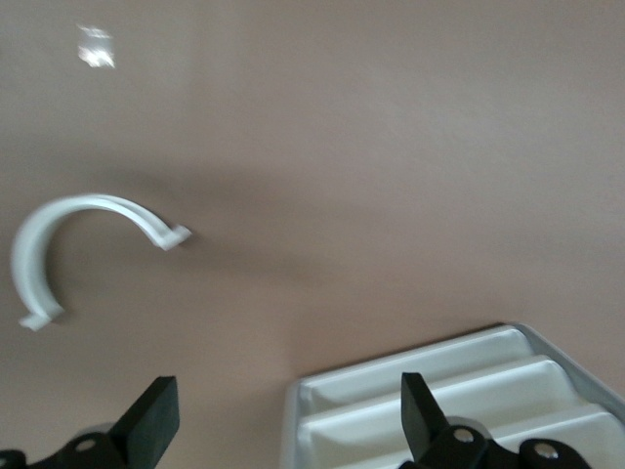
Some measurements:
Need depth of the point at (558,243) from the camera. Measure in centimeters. Approx. 42.7 cm.
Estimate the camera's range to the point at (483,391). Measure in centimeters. Approx. 37.3 cm.
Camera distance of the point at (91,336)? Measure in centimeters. Approx. 43.1 cm.
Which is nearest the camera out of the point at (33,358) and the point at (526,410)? The point at (526,410).
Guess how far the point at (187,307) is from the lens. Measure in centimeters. Approx. 42.7 cm.
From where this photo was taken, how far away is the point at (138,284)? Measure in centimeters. Approx. 41.9 cm.
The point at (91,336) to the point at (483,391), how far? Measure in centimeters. Approx. 43.0 cm.
